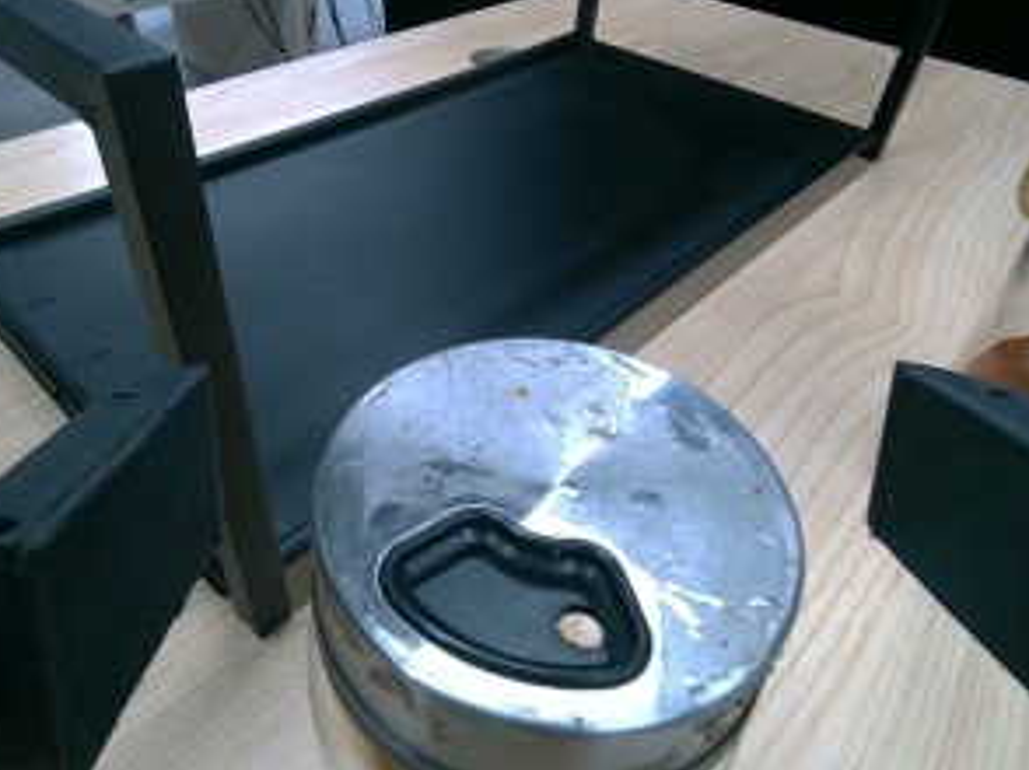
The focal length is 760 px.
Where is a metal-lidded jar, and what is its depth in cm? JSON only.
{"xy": [558, 537], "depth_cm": 9.0}
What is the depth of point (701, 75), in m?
0.540
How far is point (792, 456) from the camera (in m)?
0.258
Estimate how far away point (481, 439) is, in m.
0.101
